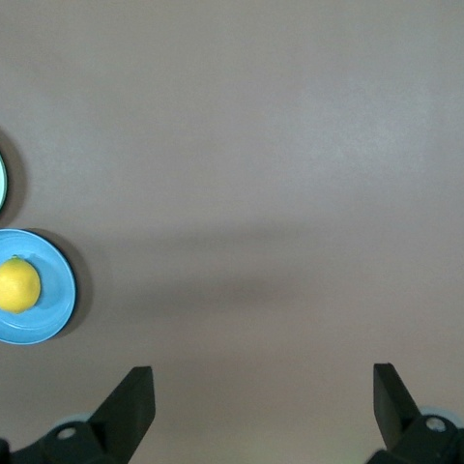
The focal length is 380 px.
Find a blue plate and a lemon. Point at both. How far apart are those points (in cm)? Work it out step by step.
Blue plate: at (34, 326), depth ≈ 63.0 cm
Lemon: at (14, 280), depth ≈ 57.5 cm
Difference across the image ≈ 8.5 cm
Depth difference = 63.0 - 57.5 = 5.5 cm
Straight-line distance = √(difference across the image² + depth difference²) = √(8.5² + 5.5²) = 10.1 cm
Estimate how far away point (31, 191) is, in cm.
61.3
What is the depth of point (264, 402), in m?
0.65
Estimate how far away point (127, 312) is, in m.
0.64
